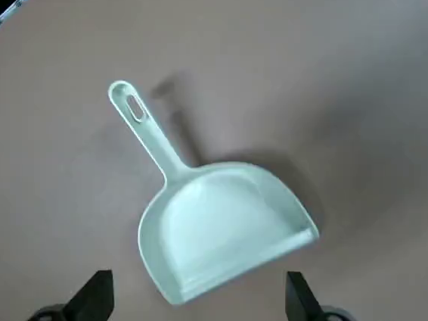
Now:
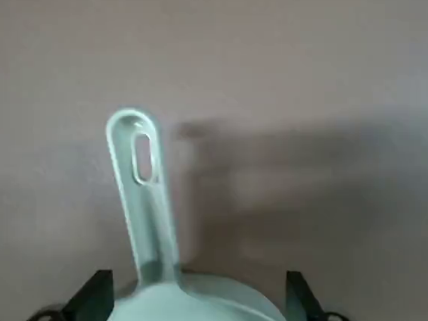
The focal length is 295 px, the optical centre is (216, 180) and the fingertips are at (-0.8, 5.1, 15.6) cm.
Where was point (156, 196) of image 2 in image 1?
[152, 126]
